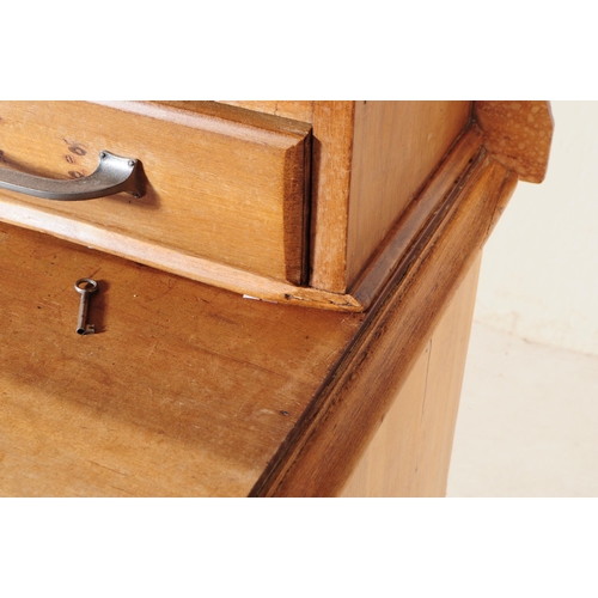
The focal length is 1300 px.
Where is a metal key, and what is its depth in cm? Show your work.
Position in the image: (85, 305)
Endpoints: (84, 334), (86, 279)
Span in the image = √((86 - 84)² + (334 - 279)²) = 55 px
Real span ≈ 3.8 cm
Depth = focal length × real span / span in the image = 1300 × 3.8 / 55 = 89.8 cm
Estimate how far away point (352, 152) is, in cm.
81.8
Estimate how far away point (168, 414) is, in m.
0.81
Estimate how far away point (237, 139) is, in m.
0.83
